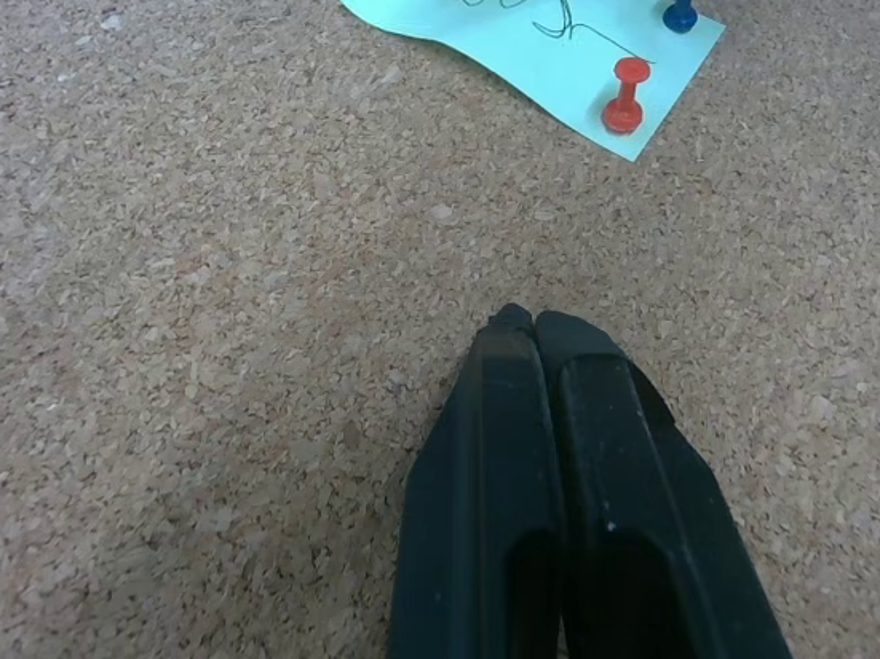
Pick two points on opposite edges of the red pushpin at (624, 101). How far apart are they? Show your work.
Physical size: about 1.5 cm
Edges: (618, 133), (633, 57)
Size in the image = sqrt((633 - 618)^2 + (133 - 57)^2) = 77 px
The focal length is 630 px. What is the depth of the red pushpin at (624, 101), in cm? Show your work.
Distance = focal length * physical size / size in the image = 630 * 1.5 / 77 = 12.3 cm
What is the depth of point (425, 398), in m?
0.100
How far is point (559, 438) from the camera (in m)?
0.066
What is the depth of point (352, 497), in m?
0.092
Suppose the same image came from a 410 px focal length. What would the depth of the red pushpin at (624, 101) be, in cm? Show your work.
Distance = focal length * physical size / size in the image = 410 * 1.5 / 77 = 8.0 cm
